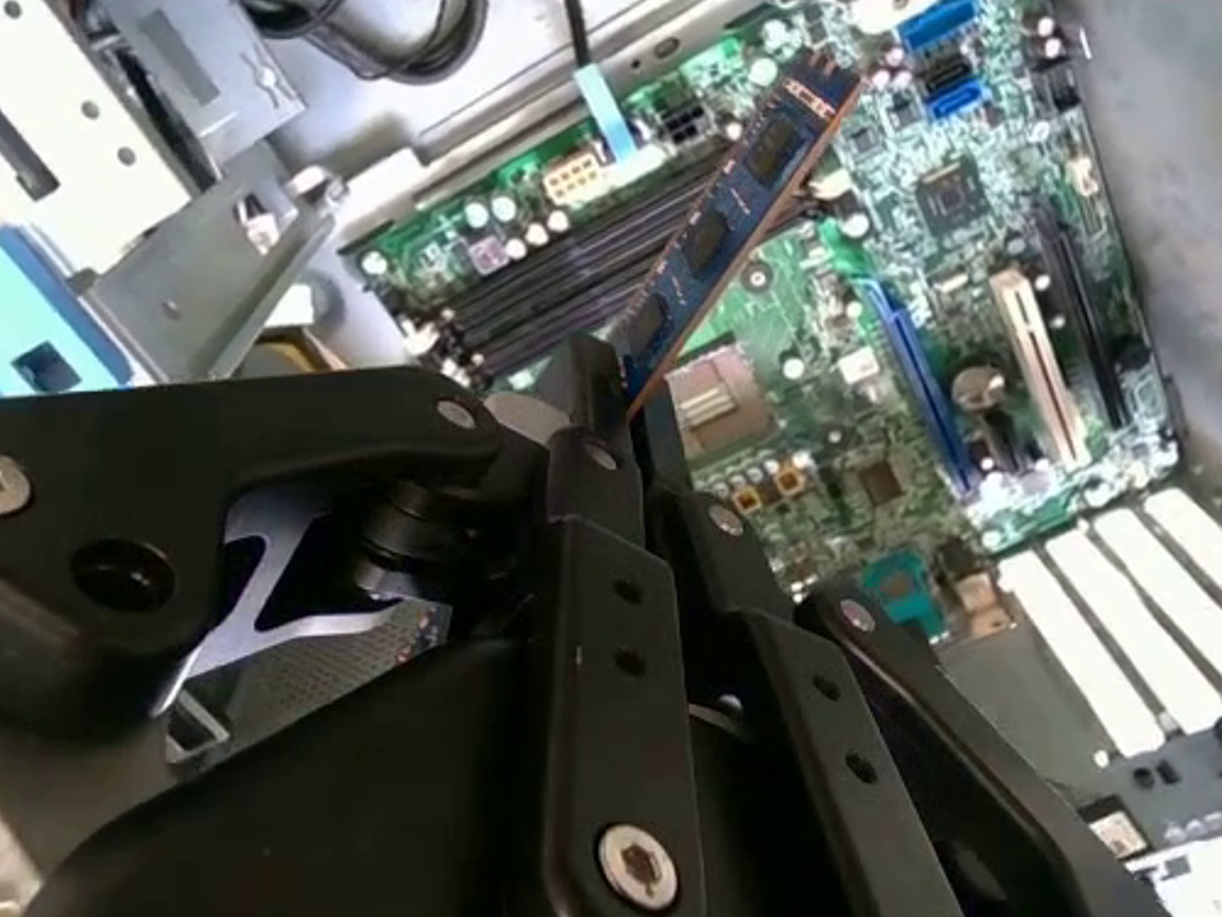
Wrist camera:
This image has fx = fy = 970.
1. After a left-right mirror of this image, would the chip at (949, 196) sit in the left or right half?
left
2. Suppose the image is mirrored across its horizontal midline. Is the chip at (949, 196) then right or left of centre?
right
